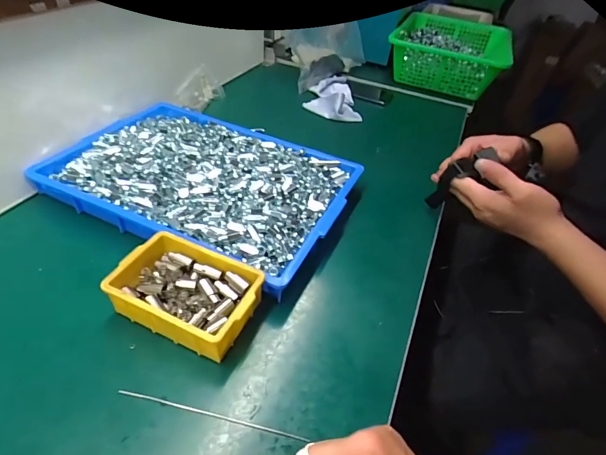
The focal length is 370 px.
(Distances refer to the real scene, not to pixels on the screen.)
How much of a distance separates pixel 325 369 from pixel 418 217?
1.014 feet

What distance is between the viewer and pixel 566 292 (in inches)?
19.91

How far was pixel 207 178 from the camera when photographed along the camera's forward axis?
0.534 metres

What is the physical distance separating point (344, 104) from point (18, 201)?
2.141 ft

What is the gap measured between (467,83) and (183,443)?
98.0cm

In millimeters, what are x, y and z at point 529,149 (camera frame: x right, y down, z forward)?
(374, -129, 613)

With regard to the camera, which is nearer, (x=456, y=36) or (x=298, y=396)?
(x=298, y=396)

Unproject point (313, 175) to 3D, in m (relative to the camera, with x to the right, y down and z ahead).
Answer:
(0.017, -0.081, 0.579)

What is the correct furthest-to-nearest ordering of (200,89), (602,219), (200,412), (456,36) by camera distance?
(456,36), (200,89), (602,219), (200,412)

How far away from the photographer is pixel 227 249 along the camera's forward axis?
0.462 m

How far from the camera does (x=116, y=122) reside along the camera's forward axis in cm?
64.1

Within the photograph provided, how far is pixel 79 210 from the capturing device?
1.722 ft

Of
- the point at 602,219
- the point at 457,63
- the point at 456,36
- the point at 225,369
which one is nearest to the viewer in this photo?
the point at 225,369

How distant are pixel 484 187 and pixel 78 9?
1.998 feet

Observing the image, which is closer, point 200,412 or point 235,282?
point 200,412

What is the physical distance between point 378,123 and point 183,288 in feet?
1.889

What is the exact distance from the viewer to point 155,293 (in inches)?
15.79

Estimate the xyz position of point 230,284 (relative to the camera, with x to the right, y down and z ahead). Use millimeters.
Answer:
(-83, 66, 421)

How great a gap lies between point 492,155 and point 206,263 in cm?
42.1

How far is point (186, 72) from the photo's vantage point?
2.629 feet

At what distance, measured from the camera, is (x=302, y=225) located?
50.0 centimetres

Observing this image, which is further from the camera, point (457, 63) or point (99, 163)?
point (457, 63)

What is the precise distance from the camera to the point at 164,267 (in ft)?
1.389
